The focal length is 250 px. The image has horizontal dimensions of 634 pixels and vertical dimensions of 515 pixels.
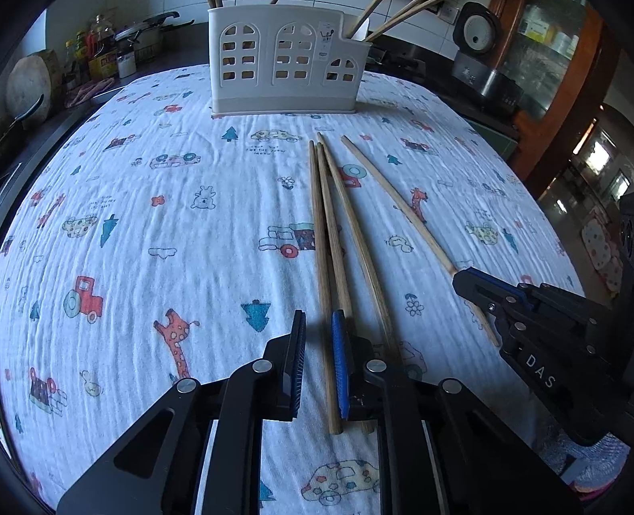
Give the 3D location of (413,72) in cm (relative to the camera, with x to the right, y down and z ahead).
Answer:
(36.7, -70.4, 69.4)

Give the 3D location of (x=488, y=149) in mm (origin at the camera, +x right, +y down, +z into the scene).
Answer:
(321, -202, 350)

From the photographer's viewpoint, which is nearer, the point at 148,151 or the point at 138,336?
the point at 138,336

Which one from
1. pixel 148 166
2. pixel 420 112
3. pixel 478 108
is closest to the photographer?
pixel 148 166

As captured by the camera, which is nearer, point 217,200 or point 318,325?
point 318,325

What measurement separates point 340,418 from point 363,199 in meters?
0.16

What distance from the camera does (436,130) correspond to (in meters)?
0.33

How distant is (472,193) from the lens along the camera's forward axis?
0.24 metres

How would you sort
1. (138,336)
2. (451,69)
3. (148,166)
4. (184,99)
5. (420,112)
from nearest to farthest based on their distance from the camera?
(138,336) → (148,166) → (184,99) → (420,112) → (451,69)

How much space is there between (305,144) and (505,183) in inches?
12.06

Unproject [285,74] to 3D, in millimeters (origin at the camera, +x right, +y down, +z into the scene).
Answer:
(-37, -213, 230)

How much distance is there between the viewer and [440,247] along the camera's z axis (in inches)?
7.13

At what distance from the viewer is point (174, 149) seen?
0.21 metres

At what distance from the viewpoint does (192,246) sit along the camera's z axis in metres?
0.15

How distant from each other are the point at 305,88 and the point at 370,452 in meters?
0.35

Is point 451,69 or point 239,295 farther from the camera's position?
point 451,69

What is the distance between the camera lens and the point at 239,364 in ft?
0.38

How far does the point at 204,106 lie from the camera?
27.0 cm

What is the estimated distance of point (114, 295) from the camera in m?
0.12

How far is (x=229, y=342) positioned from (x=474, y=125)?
0.94 m

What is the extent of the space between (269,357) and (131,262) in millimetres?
125

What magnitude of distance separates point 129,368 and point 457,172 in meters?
0.37

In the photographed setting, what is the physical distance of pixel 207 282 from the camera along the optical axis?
13.9 cm
